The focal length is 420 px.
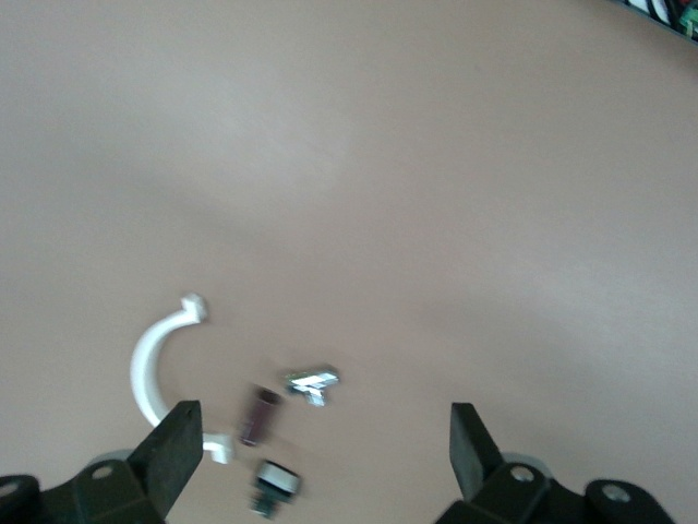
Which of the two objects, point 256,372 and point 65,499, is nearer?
point 65,499

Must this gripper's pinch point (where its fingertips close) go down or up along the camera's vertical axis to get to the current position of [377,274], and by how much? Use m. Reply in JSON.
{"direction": "up", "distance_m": 0.053}

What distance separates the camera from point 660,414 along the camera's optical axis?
46.7 centimetres

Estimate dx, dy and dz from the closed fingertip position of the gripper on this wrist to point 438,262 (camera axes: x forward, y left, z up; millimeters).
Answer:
(309, -107, 67)

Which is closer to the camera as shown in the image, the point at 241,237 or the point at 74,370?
the point at 241,237

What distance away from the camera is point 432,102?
1.500 ft

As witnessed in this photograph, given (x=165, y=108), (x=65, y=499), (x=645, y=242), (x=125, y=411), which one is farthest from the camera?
(x=125, y=411)

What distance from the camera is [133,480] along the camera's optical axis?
0.101 m

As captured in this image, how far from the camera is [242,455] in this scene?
0.518m

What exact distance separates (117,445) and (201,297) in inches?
8.94

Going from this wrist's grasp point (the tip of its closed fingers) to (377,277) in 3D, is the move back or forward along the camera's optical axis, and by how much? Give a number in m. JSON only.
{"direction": "forward", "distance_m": 0.317}

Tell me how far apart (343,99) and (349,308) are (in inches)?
9.18

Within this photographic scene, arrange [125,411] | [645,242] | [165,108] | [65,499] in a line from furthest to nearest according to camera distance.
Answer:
[125,411]
[165,108]
[645,242]
[65,499]

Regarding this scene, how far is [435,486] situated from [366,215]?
329 millimetres

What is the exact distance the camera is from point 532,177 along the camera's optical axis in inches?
17.93

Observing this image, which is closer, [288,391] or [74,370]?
[288,391]

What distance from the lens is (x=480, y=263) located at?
1.540ft

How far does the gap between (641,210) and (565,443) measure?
0.896 feet

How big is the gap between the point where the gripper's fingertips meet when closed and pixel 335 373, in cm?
33.1

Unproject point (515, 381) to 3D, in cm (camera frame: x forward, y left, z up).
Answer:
(47.9, -18.5, -13.0)

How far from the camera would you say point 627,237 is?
452 millimetres

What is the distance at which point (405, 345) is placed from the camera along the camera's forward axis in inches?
19.15

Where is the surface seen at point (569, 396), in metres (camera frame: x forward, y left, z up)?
(0.475, -0.246, -0.147)

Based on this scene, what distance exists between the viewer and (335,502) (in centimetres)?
51.3

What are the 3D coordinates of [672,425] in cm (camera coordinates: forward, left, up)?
(46.7, -35.6, -17.6)

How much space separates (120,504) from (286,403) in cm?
43.3

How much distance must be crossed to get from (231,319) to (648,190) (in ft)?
1.587
